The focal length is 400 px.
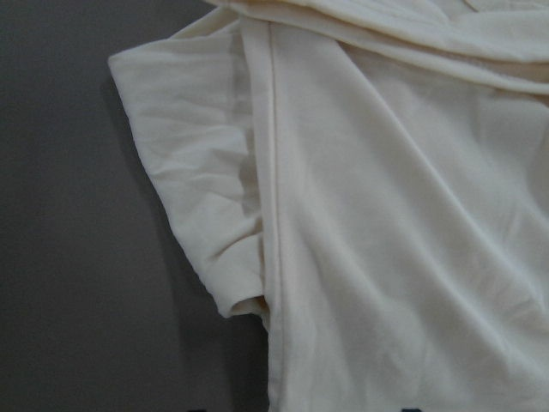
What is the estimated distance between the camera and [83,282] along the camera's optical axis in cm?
16.8

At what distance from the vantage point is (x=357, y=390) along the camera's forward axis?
17.0cm

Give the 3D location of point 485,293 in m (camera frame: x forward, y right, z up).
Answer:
(0.189, 0.100, -0.041)

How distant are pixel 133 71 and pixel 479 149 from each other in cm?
17.0

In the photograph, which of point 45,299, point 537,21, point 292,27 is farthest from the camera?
point 537,21

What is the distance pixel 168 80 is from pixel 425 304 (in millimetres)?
152

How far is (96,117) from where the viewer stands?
0.18 meters

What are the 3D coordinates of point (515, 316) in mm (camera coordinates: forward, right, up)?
(190, 115, -51)

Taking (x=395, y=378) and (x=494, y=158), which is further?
(x=494, y=158)

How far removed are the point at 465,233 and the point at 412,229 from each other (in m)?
0.03

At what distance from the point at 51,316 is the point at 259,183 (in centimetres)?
10.2

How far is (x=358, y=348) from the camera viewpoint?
0.561 ft

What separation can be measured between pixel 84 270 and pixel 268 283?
0.260 feet

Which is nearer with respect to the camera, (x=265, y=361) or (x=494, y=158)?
(x=265, y=361)

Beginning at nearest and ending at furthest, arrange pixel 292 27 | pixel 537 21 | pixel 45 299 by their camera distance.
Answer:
1. pixel 45 299
2. pixel 292 27
3. pixel 537 21

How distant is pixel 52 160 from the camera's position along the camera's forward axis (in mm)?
175

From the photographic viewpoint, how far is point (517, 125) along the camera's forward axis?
0.653 ft

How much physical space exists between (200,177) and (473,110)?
14.0 centimetres

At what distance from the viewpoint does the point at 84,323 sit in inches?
6.53

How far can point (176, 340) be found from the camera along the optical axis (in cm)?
17.0

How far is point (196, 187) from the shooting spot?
17.3cm

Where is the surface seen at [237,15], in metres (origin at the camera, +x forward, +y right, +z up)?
(0.186, -0.018, 0.090)

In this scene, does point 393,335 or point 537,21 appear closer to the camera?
point 393,335
